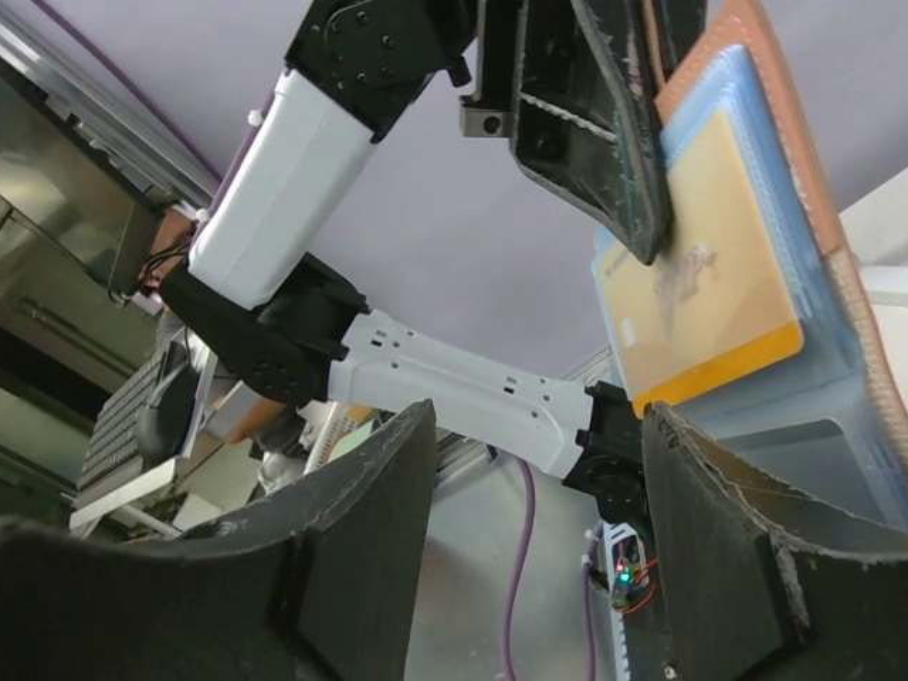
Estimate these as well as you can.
Is the tan leather at (x=741, y=27) left or right of the robot hand?
right

fingertips to the tan leather at (x=741, y=27), forward component along the gripper's axis only (cm)?
4.7

